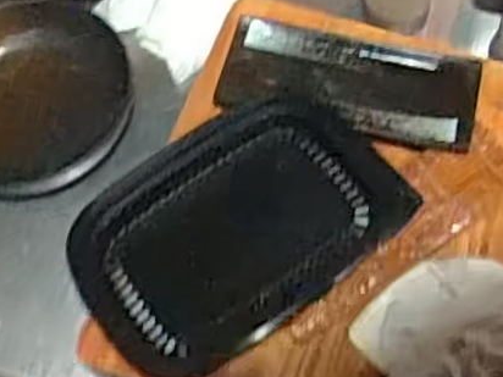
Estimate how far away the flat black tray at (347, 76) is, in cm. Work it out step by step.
Edges: (225, 59), (476, 106)
Actual size ≈ 22.4 cm
Size in pixels = √((476 - 225)² + (106 - 59)²) = 255 px
Focal length ≈ 850 px
Distance = focal length · actual size / size in pixels = 850 · 22.4 / 255 = 74.7 cm
